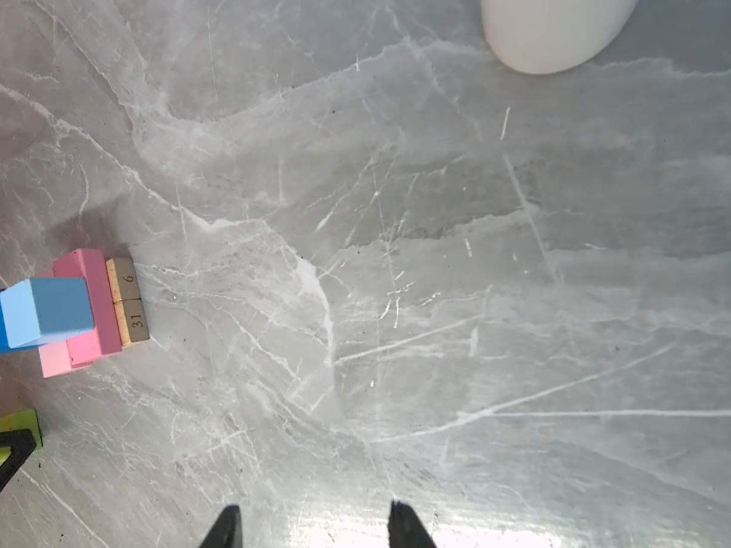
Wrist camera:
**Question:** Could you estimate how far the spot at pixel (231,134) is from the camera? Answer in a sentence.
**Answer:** The distance from the camera to the spot at pixel (231,134) is 216 millimeters.

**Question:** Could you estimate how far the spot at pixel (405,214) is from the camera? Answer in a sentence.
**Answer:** The distance from the camera to the spot at pixel (405,214) is 186 millimeters.

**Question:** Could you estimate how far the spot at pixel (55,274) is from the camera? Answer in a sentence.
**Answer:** The distance from the camera to the spot at pixel (55,274) is 223 millimeters.

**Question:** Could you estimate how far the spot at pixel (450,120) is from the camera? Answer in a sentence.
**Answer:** The distance from the camera to the spot at pixel (450,120) is 180 millimeters.

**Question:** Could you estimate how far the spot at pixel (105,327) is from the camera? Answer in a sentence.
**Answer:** The distance from the camera to the spot at pixel (105,327) is 218 millimeters.

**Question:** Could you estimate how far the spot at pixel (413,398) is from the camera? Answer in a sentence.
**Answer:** The distance from the camera to the spot at pixel (413,398) is 184 millimeters.

